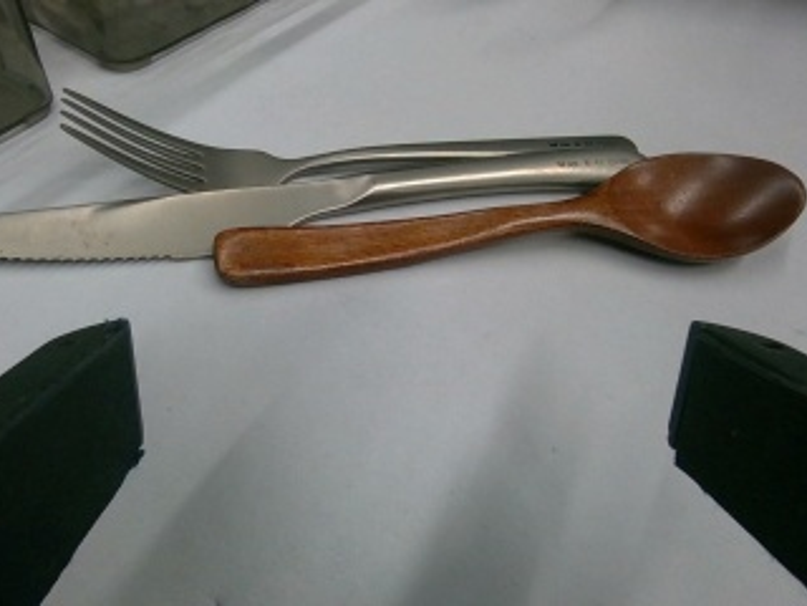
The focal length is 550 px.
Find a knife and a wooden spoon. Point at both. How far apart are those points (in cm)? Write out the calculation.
Knife: at (157, 228), depth ≈ 14.9 cm
Wooden spoon: at (694, 208), depth ≈ 16.8 cm
Offset in the image plane ≈ 15.9 cm
Depth offset = 16.8 - 14.9 = 1.9 cm
Total distance = √(offset in the image plane² + depth offset²) = √(15.9² + 1.9²) = 16.0 cm
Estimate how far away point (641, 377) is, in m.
0.145
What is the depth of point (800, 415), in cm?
6.4
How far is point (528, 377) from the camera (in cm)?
14.1
